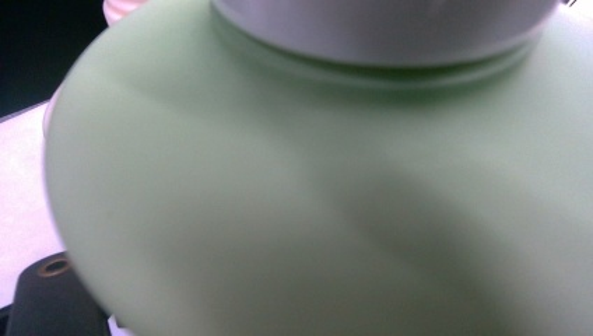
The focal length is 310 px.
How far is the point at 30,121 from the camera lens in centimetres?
33.2

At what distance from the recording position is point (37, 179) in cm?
28.7

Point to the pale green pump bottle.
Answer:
[315,210]

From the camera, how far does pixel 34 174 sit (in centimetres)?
29.0

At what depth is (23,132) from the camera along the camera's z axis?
12.66 inches

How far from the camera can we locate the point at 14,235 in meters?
0.252

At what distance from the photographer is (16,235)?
0.252 meters
